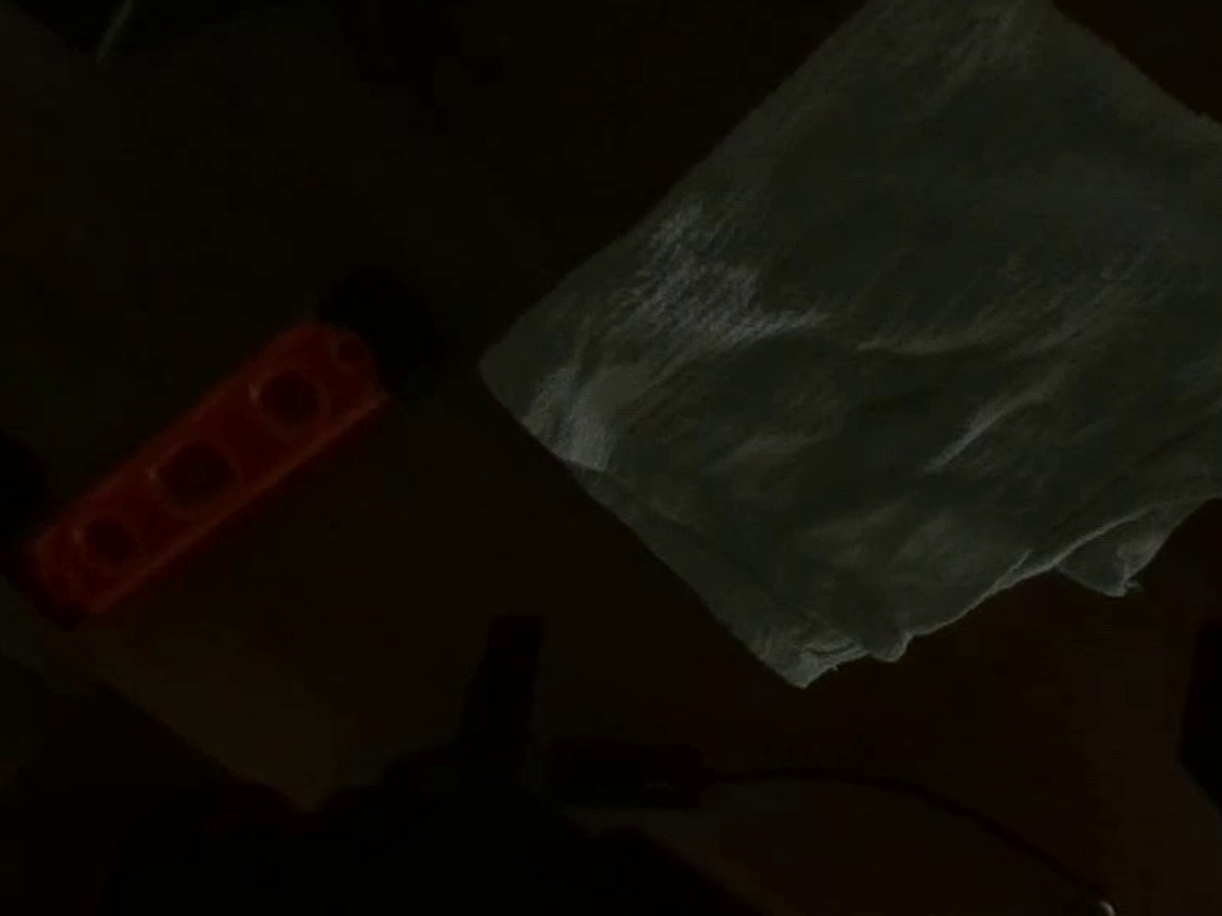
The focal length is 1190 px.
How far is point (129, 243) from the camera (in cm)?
44.2
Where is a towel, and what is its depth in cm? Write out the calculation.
Position in the image: (913, 370)
Edges: (747, 117), (1162, 542)
Size in pixels = sqrt((1162 - 747)**2 + (542 - 117)**2) = 594 px
True size ~ 19.6 cm
Distance = focal length * true size / size in pixels = 1190 * 19.6 / 594 = 39.3 cm
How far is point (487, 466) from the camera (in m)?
0.464
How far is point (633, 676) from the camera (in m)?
0.504
